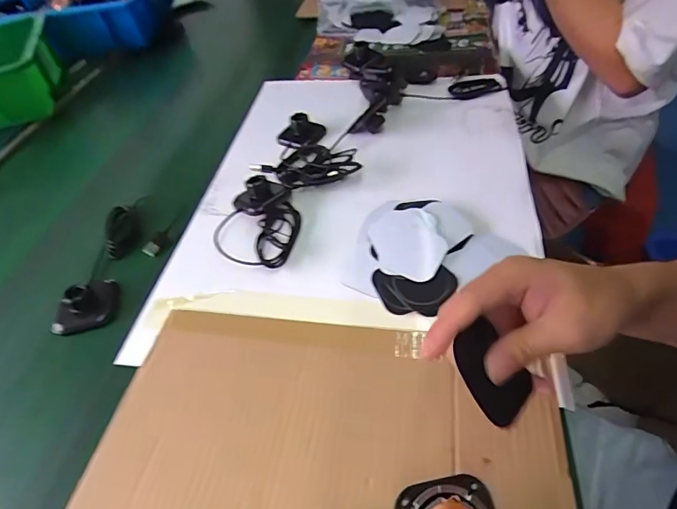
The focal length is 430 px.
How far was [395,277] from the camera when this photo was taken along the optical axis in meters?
0.408

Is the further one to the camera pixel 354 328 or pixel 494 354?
pixel 354 328

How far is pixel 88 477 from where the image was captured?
1.072 ft

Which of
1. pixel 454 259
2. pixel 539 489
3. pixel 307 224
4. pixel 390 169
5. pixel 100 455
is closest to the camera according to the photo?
pixel 539 489

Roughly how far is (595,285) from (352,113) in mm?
479

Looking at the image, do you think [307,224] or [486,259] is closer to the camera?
[486,259]

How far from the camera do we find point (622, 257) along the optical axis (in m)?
0.894

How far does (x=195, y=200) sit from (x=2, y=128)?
1.270 feet

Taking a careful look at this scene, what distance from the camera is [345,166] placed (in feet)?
1.708

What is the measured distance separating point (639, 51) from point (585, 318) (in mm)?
471

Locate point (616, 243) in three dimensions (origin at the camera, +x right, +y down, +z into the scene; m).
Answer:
(0.564, -0.022, 0.872)

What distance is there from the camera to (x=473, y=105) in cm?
60.7

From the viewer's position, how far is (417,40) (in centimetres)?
76.3

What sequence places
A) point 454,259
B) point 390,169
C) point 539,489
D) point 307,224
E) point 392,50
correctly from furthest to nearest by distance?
point 392,50
point 390,169
point 307,224
point 454,259
point 539,489

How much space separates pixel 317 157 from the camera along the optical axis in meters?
0.552

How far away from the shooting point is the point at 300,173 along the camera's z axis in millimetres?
522

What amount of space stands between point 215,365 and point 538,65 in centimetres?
65.7

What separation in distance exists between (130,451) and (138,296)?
0.189 m

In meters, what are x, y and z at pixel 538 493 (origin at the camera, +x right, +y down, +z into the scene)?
(0.133, 0.158, 0.286)

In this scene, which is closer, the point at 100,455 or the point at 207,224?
the point at 100,455

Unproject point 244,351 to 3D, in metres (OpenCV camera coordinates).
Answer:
(-0.083, 0.085, 0.379)

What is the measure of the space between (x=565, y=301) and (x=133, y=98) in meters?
0.942

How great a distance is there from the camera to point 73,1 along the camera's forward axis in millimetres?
845
